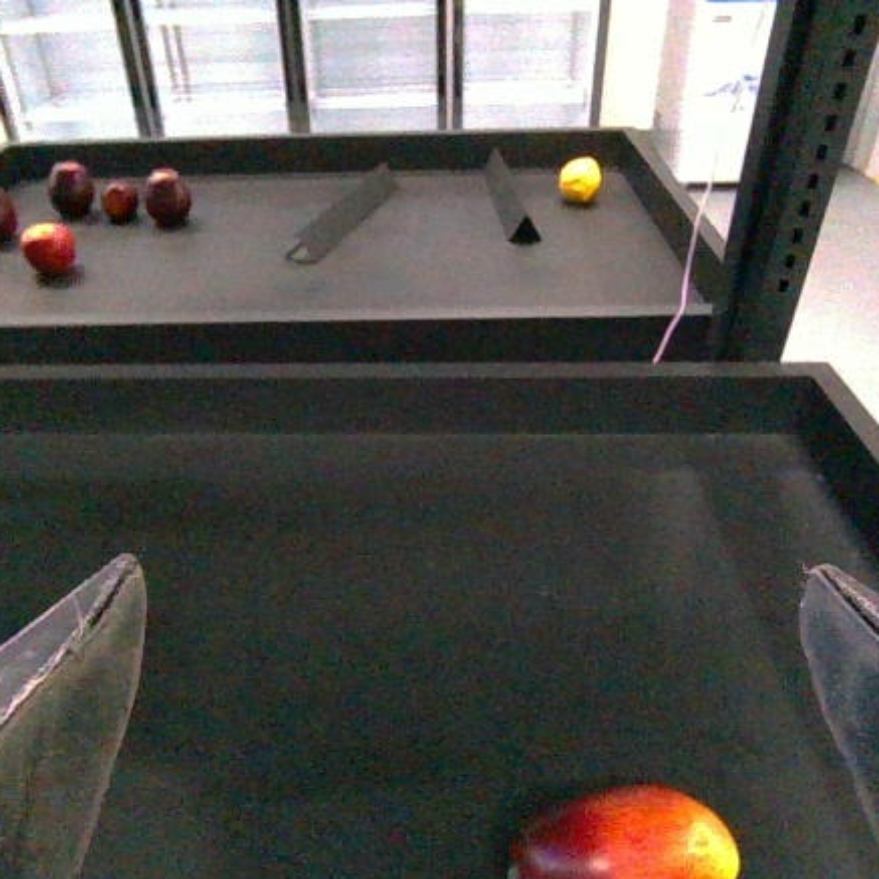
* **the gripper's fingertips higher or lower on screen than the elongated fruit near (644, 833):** higher
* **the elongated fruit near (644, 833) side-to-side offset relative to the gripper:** right 4.6in
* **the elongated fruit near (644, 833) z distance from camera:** 16.5in
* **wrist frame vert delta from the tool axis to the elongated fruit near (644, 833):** down 13.1in
